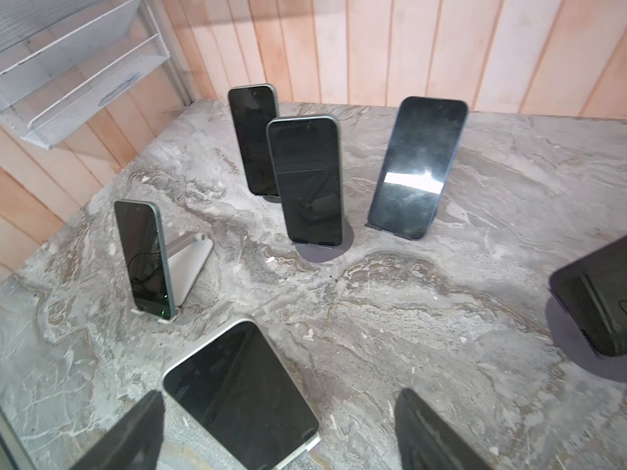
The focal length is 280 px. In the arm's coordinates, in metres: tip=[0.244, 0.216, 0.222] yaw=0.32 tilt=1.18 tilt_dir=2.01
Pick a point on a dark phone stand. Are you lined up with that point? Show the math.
Dark phone stand: at (313, 252)
Spot straight below the gripper: (338, 458)
Offset right in the image ≈ -0.003 m
Offset up in the image ≈ 0.217 m
Image right, in the arm's axes = (cos(yaw), sin(yaw)) = (cos(0.32), sin(0.32)) = (0.949, 0.315)
Image up, in the arm's axes = (-sin(yaw), cos(yaw)) = (-0.315, 0.949)
Move = offset right × image right + offset up × image up = -0.003 × (0.949, 0.315) + 0.217 × (-0.315, 0.949) = (-0.071, 0.205) m
New position = tip + move = (0.244, 0.216) + (-0.071, 0.205) = (0.173, 0.421) m
Distance to move = √((-0.071)² + 0.205²) = 0.217 m
Lined up (within 0.02 m)? 0.217 ≥ 0.02, so no
